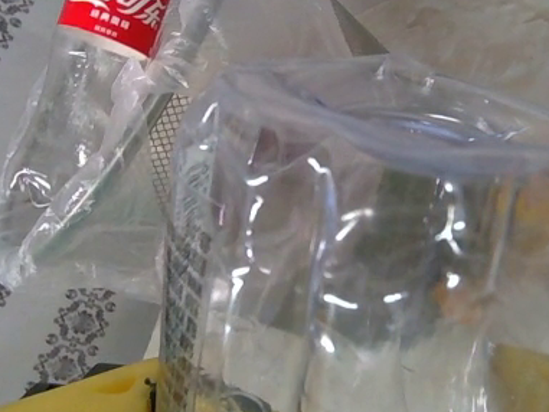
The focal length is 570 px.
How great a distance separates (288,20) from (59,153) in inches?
9.74

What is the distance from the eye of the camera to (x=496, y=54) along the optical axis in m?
0.485

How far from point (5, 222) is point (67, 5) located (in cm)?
14.4

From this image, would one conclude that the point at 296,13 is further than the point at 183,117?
Yes

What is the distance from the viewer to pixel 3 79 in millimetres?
754

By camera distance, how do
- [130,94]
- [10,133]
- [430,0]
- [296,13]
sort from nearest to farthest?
[130,94] < [296,13] < [430,0] < [10,133]

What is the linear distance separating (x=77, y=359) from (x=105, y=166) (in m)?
0.611

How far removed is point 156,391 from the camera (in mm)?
81

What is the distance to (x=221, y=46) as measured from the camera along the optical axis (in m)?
0.238

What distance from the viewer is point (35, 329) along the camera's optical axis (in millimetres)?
758

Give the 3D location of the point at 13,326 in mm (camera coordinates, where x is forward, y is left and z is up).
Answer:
(744, 321, -148)

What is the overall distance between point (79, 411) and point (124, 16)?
33.2 cm

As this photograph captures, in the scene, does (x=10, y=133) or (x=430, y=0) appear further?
(x=10, y=133)

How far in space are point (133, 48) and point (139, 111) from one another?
6.25 inches

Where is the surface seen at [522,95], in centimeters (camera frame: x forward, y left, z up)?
(44.2, -20.3, 9.0)

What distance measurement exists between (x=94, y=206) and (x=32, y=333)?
1.871 feet

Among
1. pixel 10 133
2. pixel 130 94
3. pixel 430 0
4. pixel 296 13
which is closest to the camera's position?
pixel 130 94

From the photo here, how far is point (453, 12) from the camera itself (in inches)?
21.90

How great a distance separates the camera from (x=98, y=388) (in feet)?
0.271

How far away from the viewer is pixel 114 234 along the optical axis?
272 millimetres

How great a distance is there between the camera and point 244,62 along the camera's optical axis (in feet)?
0.794

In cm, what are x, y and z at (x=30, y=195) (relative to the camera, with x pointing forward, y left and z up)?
(40.8, 16.7, 0.8)

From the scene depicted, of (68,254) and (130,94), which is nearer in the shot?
(130,94)
